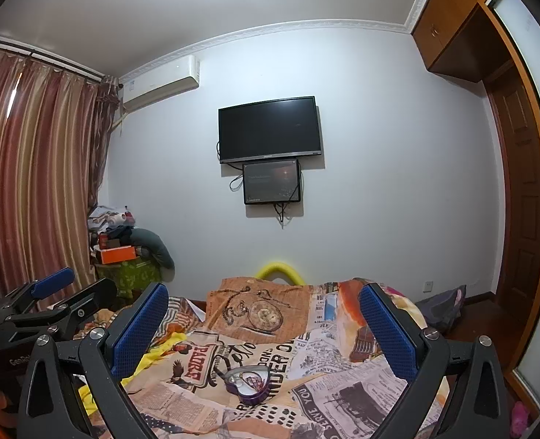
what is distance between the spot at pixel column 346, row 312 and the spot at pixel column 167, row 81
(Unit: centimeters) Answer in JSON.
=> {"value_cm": 211}
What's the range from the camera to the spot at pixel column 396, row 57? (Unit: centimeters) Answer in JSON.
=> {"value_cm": 133}
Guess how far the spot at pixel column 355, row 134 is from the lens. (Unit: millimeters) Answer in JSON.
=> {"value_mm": 1472}
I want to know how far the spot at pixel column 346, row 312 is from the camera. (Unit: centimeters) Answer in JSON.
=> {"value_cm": 78}
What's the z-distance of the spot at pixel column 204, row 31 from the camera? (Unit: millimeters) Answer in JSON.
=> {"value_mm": 1437}
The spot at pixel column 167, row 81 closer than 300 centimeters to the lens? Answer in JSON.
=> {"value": true}
